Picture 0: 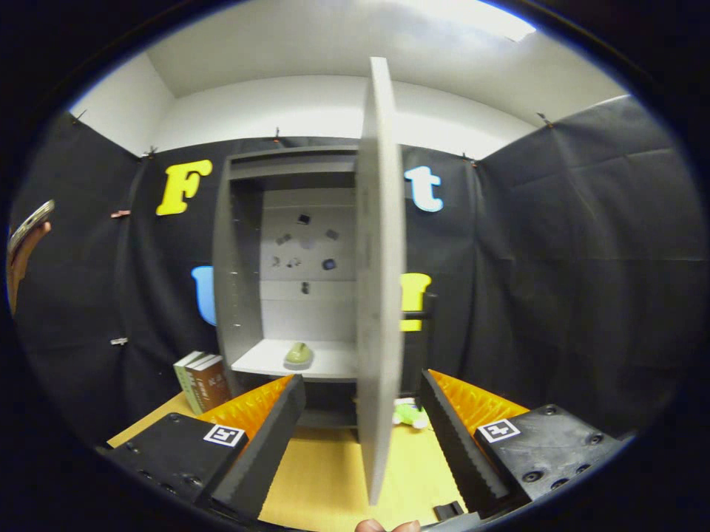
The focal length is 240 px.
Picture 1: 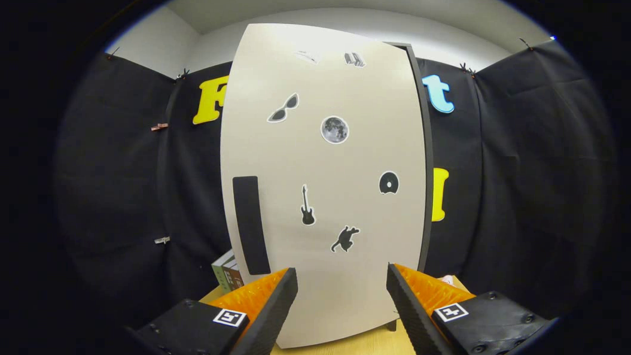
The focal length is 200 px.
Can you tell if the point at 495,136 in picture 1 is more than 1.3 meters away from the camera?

no

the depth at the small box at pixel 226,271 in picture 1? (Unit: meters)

0.484 meters

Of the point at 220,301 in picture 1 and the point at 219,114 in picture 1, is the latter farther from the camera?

yes

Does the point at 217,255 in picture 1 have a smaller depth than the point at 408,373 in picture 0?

yes

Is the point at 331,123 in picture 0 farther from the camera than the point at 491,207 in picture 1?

yes

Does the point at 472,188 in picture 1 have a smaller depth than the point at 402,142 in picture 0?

yes

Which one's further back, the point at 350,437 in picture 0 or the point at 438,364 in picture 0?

the point at 438,364 in picture 0

